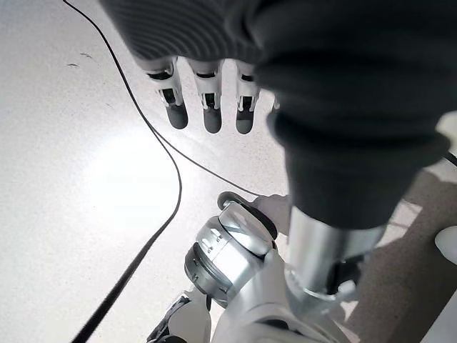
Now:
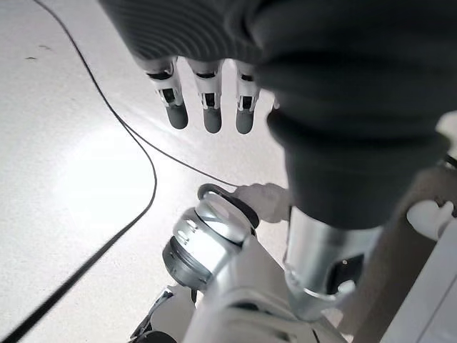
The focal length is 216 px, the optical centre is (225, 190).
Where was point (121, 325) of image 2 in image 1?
[135, 324]
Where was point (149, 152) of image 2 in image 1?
[175, 158]
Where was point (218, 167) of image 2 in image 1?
[240, 176]
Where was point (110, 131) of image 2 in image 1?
[139, 136]
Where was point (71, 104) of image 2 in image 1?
[105, 109]
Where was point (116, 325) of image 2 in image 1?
[130, 323]
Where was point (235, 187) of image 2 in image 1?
[255, 196]
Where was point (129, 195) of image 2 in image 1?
[152, 198]
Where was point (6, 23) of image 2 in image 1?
[52, 31]
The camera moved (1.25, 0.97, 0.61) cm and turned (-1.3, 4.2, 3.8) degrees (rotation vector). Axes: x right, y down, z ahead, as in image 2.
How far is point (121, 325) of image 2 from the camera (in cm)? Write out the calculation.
Same point in image 1: (135, 324)
Lens distortion: small
Without the rotation = (135, 324) rotated by (1.3, -4.2, -3.8) degrees = (127, 328)
Disparity in x = 127 - 121 = 6 px, too small to triangulate
Depth by eye ≈ 61.1 cm
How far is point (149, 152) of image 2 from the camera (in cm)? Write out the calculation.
Same point in image 1: (175, 158)
Lens distortion: small
Without the rotation = (175, 158) rotated by (1.3, -4.2, -3.8) degrees = (156, 156)
Disparity in x = 156 - 149 = 7 px, too small to triangulate
Depth by eye ≈ 60.4 cm
